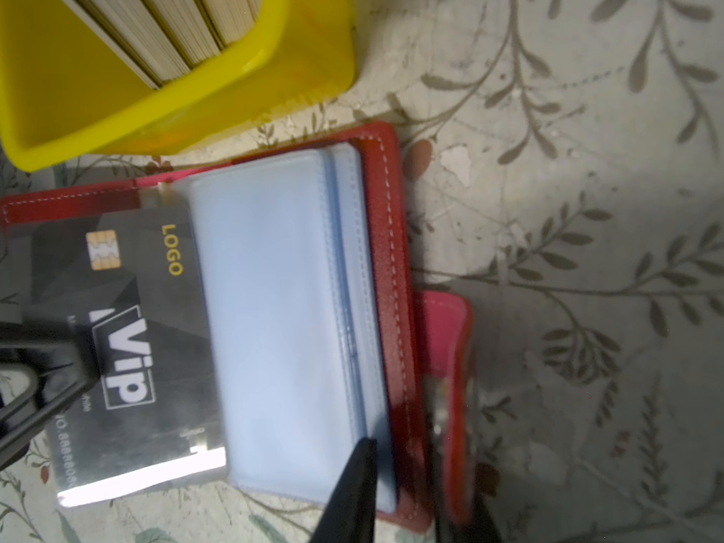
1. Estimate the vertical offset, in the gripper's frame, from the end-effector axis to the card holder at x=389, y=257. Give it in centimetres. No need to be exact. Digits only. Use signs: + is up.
5
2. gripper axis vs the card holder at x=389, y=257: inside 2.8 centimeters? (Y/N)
N.
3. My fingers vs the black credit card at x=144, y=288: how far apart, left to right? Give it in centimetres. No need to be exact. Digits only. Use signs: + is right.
-8
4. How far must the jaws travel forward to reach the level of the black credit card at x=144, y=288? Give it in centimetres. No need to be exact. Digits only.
3
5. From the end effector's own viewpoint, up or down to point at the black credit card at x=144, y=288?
up
